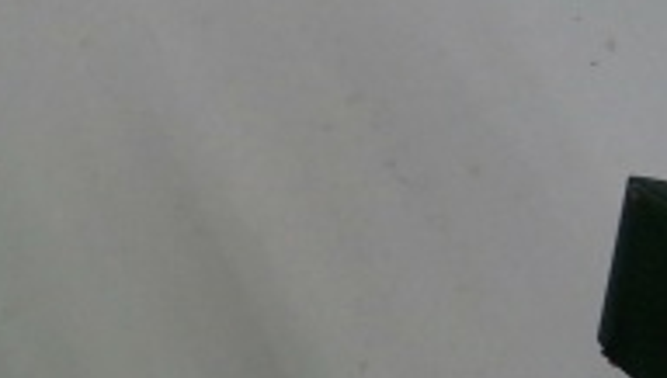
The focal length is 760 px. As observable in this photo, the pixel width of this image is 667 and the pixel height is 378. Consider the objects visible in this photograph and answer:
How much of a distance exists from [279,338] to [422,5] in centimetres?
10.6

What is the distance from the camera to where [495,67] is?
0.761 feet

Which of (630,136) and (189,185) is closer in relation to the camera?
(189,185)

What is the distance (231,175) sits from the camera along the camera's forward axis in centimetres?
21.3

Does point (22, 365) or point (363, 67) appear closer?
point (22, 365)

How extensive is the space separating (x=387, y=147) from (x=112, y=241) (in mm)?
82

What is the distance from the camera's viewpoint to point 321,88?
0.222m

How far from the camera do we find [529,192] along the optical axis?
0.227 meters

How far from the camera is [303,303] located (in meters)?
0.210

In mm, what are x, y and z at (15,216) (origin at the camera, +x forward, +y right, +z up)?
(200, -89, -8)

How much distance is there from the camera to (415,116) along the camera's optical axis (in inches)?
8.87

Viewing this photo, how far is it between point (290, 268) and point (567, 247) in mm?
77

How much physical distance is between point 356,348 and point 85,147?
9.4 centimetres

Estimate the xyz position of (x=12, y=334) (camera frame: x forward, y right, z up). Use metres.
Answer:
(0.195, -0.087, -0.040)

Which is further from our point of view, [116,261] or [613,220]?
[613,220]

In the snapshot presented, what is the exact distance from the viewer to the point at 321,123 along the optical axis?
8.67 inches

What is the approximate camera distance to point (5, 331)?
195 millimetres

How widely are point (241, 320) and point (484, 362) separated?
6.6 cm

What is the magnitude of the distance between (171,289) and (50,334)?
0.116ft

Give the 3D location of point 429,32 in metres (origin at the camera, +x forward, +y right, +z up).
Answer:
(0.231, 0.027, 0.046)

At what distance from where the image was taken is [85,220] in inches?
8.01
